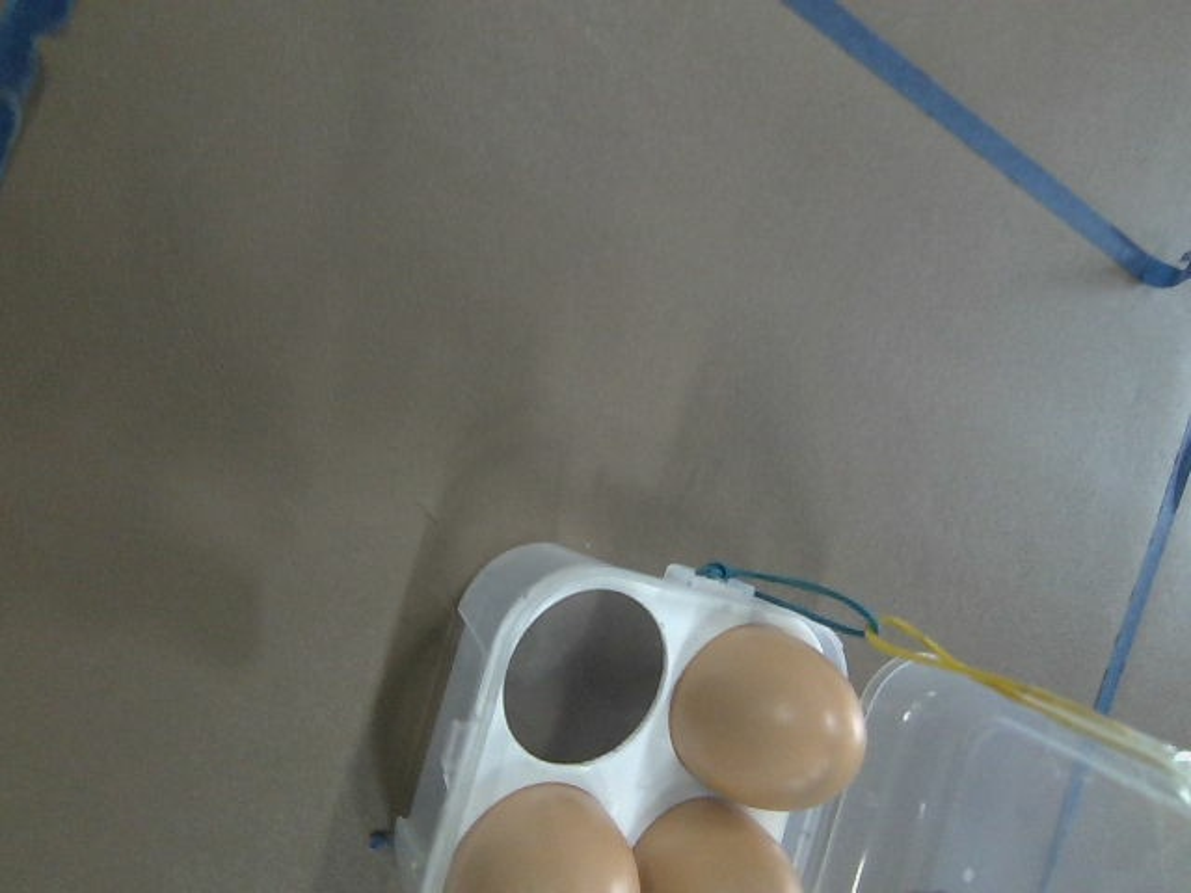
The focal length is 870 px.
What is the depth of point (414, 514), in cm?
21.2
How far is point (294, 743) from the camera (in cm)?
20.6
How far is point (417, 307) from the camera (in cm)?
20.6
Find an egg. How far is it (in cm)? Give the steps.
Location: (767, 720)
Opposite edges: (690, 661), (845, 785)
Apparent size = √((845 - 690)² + (785 - 661)²) = 198 px
Real size ≈ 4.6 cm
Depth = focal length · real size / apparent size = 870 · 4.6 / 198 = 20.2 cm
